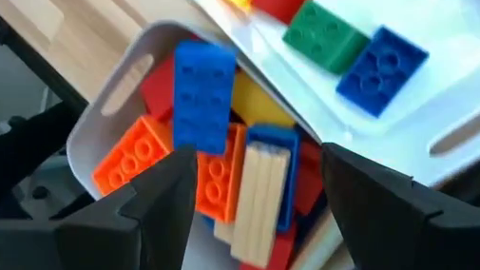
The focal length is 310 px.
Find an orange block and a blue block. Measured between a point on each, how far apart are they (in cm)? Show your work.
Orange block: pixel (143, 147), depth ~ 20.7 cm
Blue block: pixel (390, 59), depth ~ 19.2 cm
Gap in the image plane ~ 16.9 cm
Depth gap = 20.7 - 19.2 = 1.5 cm
Distance = sqrt(gap in the image plane**2 + depth gap**2) = sqrt(16.9**2 + 1.5**2) = 17.0 cm
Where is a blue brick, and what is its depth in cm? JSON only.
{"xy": [270, 134], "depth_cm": 19.5}
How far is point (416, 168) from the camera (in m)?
0.156
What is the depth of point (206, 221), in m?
0.248
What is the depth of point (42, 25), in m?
0.304
